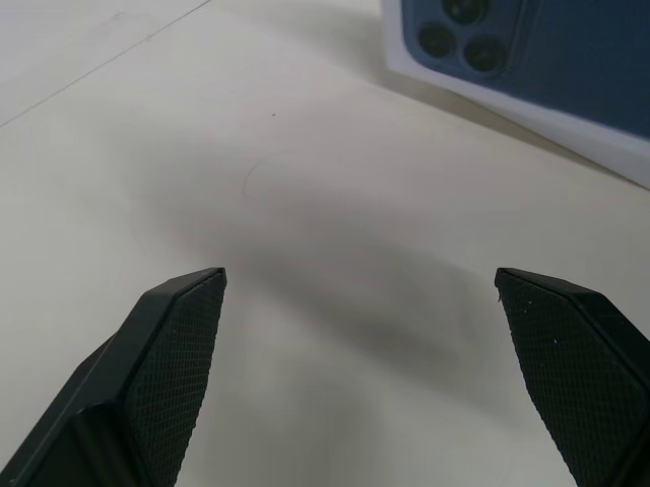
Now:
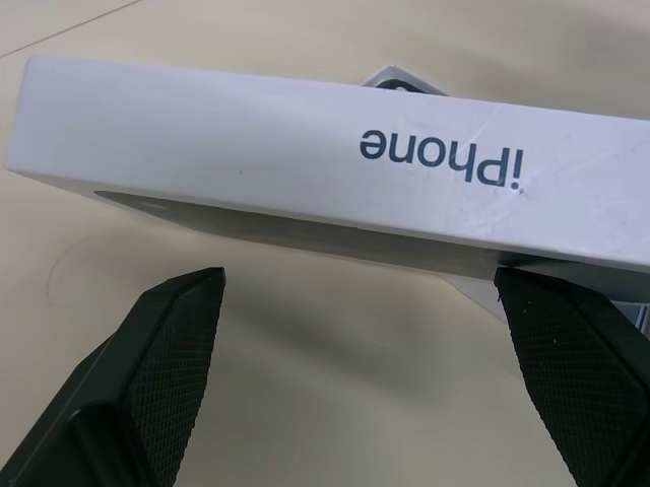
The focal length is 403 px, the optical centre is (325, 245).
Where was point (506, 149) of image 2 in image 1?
out of view
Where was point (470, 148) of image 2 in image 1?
out of view
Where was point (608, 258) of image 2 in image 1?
out of view
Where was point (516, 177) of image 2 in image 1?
out of view
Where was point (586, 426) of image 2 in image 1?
on the gripper
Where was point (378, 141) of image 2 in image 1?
out of view
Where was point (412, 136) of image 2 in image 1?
out of view
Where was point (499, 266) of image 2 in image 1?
on the gripper
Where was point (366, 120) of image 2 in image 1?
out of view
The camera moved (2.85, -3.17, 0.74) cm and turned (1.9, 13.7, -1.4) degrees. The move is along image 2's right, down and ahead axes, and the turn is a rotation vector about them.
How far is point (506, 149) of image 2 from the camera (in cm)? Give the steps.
Match in image 1: out of view, so can't triangulate
Depth ~ 6.9 cm
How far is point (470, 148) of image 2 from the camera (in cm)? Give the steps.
Match in image 1: out of view, so can't triangulate
Depth ~ 7.0 cm
